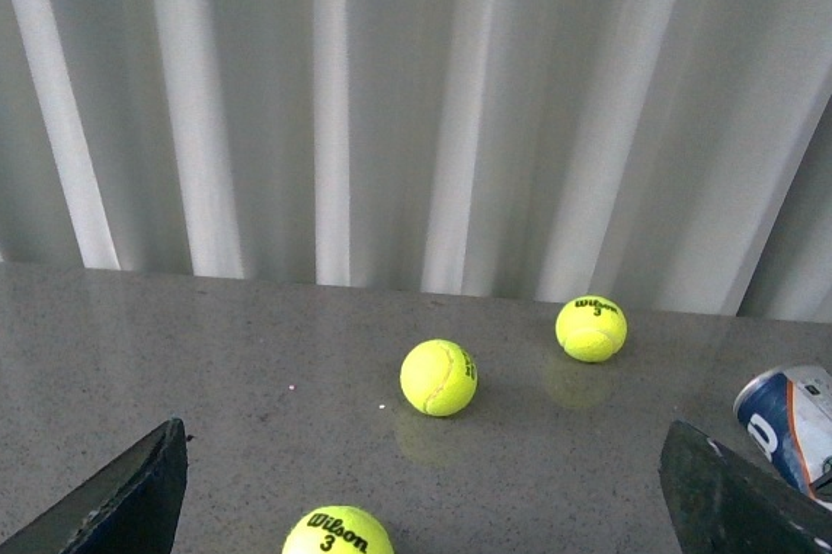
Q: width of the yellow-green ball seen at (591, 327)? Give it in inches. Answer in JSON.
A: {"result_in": 2.7}
